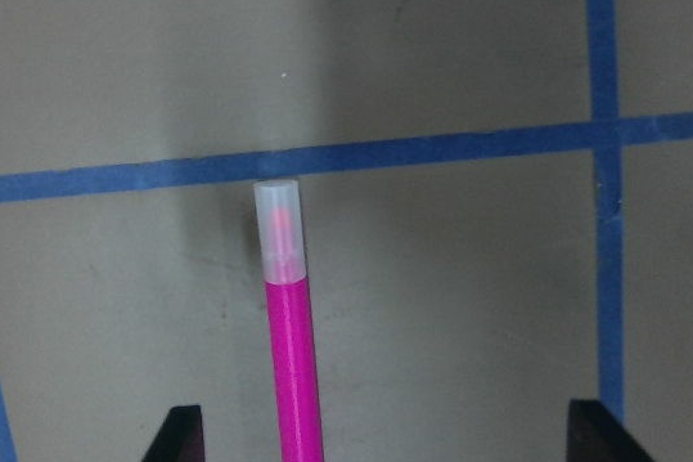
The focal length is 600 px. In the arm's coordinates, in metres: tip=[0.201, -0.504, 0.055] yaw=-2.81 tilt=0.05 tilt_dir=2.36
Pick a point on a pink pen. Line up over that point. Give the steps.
Pink pen: at (293, 394)
Where the gripper would land: (365, 323)
Error right in the image ≈ -0.028 m
Error up in the image ≈ -0.025 m
Image right, in the arm's axes = (cos(yaw), sin(yaw)) = (cos(-2.81), sin(-2.81)) = (-0.946, -0.326)
Image up, in the arm's axes = (-sin(yaw), cos(yaw)) = (0.326, -0.946)
Move = error right · image right + error up · image up = -0.028 · (-0.946, -0.326) + (-0.025) · (0.326, -0.946) = (0.018, 0.033) m
Target = tip + move = (0.201, -0.504) + (0.018, 0.033) = (0.219, -0.471) m
Distance to move = √(0.018² + 0.033²) = 0.038 m
Lined up before the move (within 0.02 m)? 0.038 ≥ 0.02, so no
